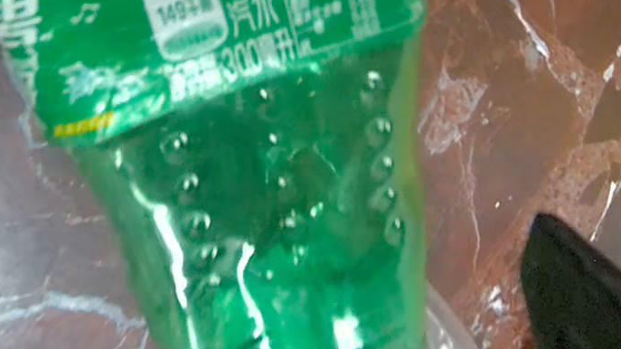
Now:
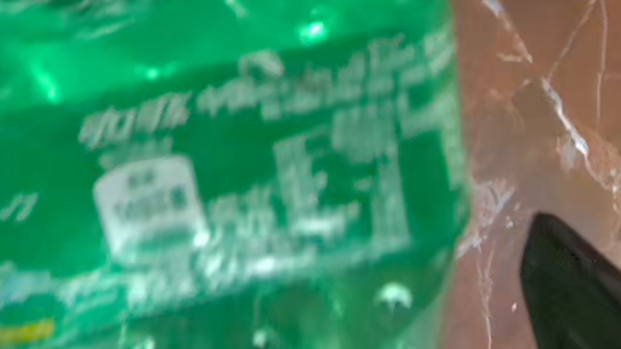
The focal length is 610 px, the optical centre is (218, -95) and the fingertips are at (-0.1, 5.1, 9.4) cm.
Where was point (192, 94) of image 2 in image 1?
out of view
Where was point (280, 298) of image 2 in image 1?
[286, 86]
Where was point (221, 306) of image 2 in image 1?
[241, 94]
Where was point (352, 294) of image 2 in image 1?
[340, 81]
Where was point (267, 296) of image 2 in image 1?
[275, 84]
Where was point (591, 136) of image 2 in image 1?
[550, 40]
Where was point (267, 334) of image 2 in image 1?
[277, 135]
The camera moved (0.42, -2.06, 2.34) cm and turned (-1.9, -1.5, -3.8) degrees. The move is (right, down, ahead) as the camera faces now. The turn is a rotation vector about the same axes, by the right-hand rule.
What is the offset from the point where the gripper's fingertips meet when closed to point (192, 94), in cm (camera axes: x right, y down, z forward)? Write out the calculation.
Same point in image 1: out of view, so can't triangulate
Depth by eye ~ 6.5 cm
Right of the camera = (x - centre x) * depth / focal length = (192 - 218) * 6.5 / 610 = -0.3 cm
Down from the camera = (y - centre y) * depth / focal length = (94 - (-95)) * 6.5 / 610 = 2.0 cm
From the fingertips = (right, down, depth) - fingertips = (-0.3, 2.0, 6.5) - (-0.1, 5.1, 9.4) = (-0.2, -3.1, -2.9) cm
Would the fingertips close on that exact spot? no
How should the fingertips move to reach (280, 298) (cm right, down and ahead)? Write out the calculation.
Same point in image 1: (286, 86)
Lens distortion: small
Without the rotation = (286, 86) rotated by (1.9, 1.5, 3.8) degrees = (290, 69)
Shift in y = 69 - 298 = -229 px
Pixels from centre = 69 - (-95) = 164 px
Depth = (focal length * move down - pixels from centre * move ahead) / shift = (610 * (-2.06) - 164 * 2.34) / (-229) = (-1256.6 - 383.76) / (-229) = -1640.36 / (-229) = 7.2 cm
Right of the camera ~ 0.7 cm
Down from the camera ~ 4.3 cm
From the fingertips = (right, down, depth) - fingertips = (0.7, 4.3, 7.2) - (-0.1, 5.1, 9.4) = (0.8, -0.8, -2.2) cm
Would the fingertips close on that exact spot? maybe
